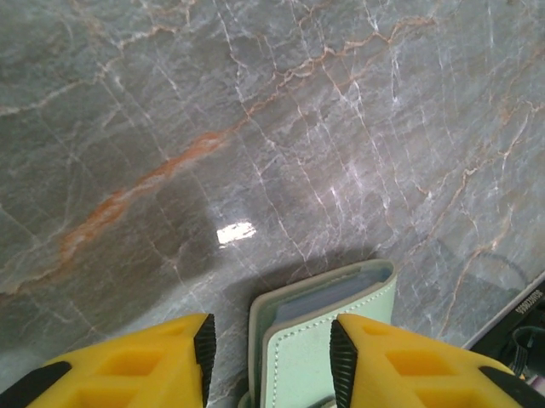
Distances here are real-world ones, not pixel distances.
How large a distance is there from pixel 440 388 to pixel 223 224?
73 millimetres

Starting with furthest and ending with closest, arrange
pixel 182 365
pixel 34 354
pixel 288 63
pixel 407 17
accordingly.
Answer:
pixel 407 17
pixel 288 63
pixel 34 354
pixel 182 365

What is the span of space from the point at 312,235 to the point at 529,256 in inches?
10.21

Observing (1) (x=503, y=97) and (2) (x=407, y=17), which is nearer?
(2) (x=407, y=17)

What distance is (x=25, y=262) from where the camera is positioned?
81 millimetres

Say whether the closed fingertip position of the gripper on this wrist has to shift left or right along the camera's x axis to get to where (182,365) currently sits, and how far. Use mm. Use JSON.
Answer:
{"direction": "left", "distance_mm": 18}

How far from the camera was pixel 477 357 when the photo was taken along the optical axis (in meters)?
0.066

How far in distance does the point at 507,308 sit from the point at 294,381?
0.261 m

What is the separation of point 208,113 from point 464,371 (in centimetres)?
8.6

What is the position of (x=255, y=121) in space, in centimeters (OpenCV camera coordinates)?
(-0.4, -2.7, 10.6)

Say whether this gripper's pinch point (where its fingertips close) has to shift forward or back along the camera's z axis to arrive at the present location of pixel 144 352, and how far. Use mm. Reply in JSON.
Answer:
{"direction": "back", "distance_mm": 23}

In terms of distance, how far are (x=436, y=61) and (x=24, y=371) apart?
7.39 inches

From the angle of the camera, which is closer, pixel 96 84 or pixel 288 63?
pixel 96 84

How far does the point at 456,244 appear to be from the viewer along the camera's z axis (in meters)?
0.205

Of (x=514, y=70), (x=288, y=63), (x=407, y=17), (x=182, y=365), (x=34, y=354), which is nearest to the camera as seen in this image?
(x=182, y=365)

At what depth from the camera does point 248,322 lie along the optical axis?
0.411 ft

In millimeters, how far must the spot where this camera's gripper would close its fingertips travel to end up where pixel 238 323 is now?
33

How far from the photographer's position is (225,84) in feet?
0.321

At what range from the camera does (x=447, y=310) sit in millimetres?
221

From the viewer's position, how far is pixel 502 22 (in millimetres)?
173

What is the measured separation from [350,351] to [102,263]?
0.068 m

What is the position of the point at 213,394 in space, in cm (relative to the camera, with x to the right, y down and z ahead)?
(-2.1, 7.2, 12.5)

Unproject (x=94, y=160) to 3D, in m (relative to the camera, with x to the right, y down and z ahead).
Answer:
(-0.044, -0.011, 0.084)

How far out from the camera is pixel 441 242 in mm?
193

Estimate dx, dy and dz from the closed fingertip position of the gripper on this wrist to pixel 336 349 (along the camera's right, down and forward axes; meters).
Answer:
(0.016, 0.003, -0.008)

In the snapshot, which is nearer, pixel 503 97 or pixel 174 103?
pixel 174 103

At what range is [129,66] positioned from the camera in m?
0.083
